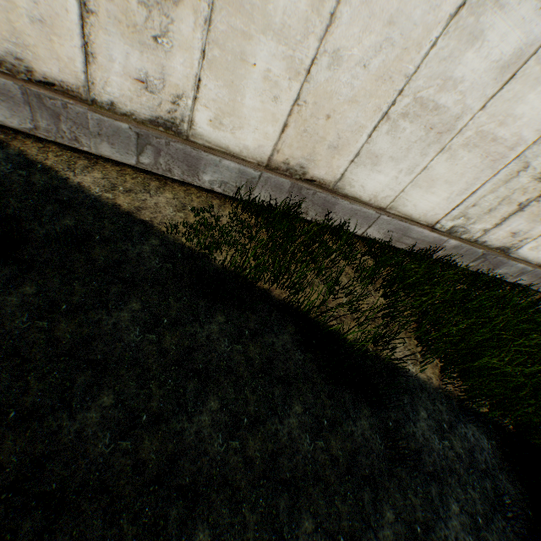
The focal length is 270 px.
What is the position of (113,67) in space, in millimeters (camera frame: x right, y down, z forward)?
(-1851, -2400, 3193)

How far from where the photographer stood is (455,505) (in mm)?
3266

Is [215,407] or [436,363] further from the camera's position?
[436,363]

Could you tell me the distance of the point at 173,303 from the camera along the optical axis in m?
3.32

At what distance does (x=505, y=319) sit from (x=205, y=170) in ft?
20.6

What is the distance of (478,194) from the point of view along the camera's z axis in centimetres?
490

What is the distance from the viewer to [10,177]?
3.42m

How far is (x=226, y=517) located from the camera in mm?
2375

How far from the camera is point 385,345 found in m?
4.07

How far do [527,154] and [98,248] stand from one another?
6458 millimetres

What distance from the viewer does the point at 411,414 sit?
3.76 m

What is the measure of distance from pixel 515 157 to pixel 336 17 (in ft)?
11.9

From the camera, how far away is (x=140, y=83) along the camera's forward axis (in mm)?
3332

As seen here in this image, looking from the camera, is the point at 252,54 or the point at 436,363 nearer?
the point at 252,54

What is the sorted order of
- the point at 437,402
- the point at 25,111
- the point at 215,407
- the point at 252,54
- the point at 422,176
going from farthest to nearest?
the point at 422,176
the point at 437,402
the point at 25,111
the point at 252,54
the point at 215,407

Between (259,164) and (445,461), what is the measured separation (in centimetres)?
491

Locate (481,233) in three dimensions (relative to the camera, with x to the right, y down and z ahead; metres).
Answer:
(4.46, -0.78, 5.72)

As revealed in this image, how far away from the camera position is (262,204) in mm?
4648

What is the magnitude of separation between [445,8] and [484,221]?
398 cm

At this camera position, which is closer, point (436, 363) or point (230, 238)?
point (230, 238)

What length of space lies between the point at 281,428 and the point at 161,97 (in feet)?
14.0

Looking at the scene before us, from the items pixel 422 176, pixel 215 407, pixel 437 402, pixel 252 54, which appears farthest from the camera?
pixel 422 176

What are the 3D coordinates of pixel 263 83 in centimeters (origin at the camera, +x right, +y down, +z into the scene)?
(-9, -234, 338)
